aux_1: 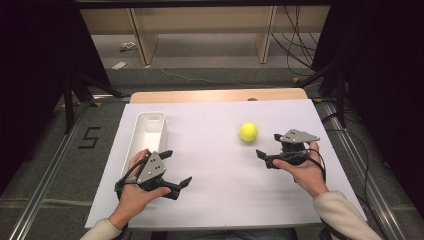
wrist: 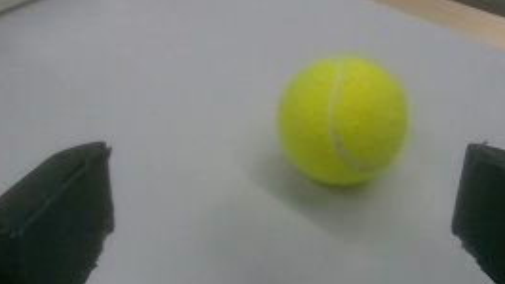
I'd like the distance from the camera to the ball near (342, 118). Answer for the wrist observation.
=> approx. 18.9 centimetres
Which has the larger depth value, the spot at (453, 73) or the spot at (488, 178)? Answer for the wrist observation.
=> the spot at (453, 73)
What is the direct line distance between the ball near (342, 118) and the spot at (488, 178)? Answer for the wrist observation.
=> approx. 10.7 centimetres
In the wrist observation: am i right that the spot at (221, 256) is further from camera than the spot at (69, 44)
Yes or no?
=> no
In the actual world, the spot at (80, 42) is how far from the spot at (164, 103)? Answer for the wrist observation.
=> approx. 10.2 centimetres
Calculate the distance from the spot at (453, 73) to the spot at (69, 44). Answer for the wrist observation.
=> approx. 29.3 centimetres
